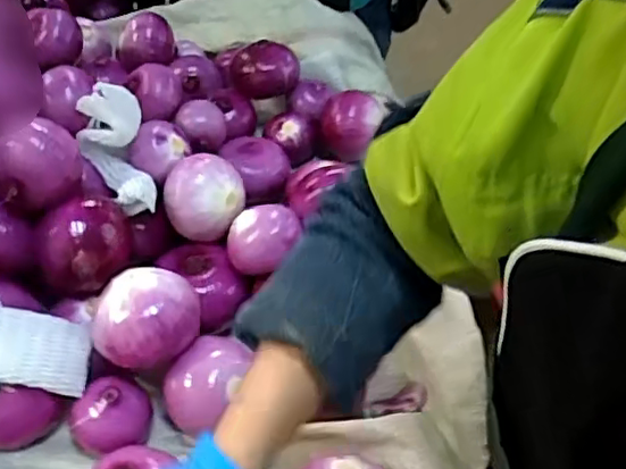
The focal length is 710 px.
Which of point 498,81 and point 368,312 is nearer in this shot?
point 498,81

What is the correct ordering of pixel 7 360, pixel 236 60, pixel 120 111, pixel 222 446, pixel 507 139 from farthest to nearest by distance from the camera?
1. pixel 236 60
2. pixel 120 111
3. pixel 7 360
4. pixel 222 446
5. pixel 507 139

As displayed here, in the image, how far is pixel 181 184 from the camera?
0.68 m

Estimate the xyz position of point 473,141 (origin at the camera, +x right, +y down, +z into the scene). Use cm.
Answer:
(7.5, -4.5, 35.2)

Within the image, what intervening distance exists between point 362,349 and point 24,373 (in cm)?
30.2

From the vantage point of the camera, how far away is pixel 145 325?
1.875 feet

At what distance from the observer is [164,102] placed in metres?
0.81

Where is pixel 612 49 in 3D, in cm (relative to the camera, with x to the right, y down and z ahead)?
(11.0, -6.9, 28.0)

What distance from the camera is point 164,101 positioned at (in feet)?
2.66

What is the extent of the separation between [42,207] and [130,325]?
0.17m

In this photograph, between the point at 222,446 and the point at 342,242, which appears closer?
the point at 222,446

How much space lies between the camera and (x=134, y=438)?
0.60m

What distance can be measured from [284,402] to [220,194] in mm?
314

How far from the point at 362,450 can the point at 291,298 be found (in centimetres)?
21.6

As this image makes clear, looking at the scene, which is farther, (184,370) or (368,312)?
(184,370)

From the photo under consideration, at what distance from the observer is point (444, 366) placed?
666 millimetres

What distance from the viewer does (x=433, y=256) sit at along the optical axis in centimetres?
44.5

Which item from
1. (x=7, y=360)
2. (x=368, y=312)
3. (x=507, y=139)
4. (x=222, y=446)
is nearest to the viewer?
(x=507, y=139)

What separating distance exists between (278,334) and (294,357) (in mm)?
16

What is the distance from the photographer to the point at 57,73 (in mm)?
688

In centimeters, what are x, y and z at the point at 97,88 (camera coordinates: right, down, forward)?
(-21.4, -14.6, 67.7)

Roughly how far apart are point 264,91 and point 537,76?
64.5 centimetres

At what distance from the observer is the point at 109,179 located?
69.1cm
